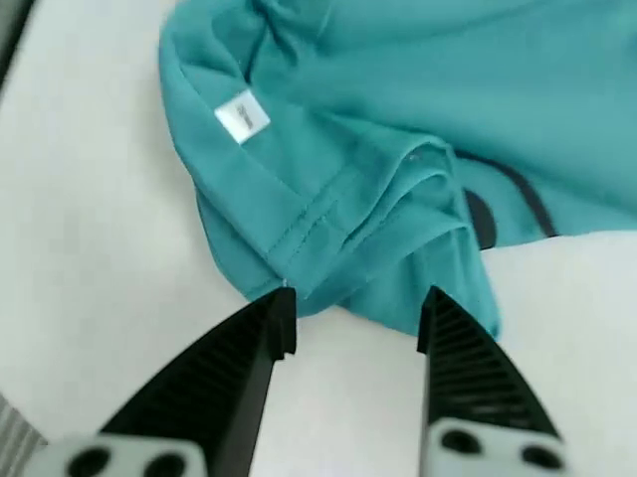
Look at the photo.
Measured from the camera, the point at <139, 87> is 19.1cm away.
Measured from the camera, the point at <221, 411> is 8.6cm away.
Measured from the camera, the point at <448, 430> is 7.7cm away.
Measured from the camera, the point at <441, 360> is 9.9cm away.
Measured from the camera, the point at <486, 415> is 8.2cm away.
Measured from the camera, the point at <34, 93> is 20.3cm away.
